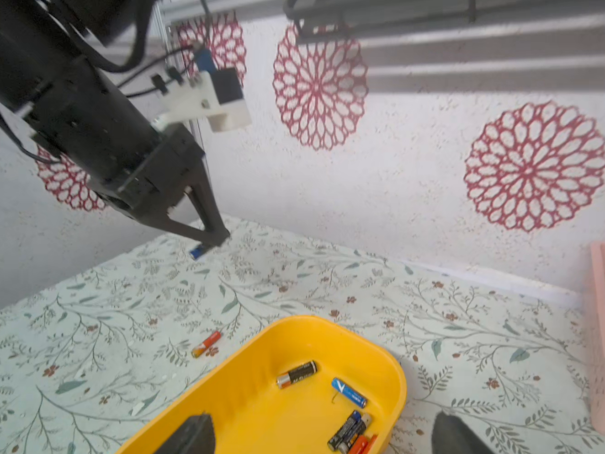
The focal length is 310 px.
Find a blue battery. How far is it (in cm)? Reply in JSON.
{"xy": [345, 390], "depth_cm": 34.1}
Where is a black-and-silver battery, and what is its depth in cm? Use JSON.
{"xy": [299, 373], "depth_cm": 36.3}
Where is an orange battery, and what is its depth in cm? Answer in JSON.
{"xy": [354, 453], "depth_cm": 28.7}
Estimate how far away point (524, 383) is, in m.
0.346
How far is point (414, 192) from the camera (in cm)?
54.9
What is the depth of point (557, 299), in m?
0.470
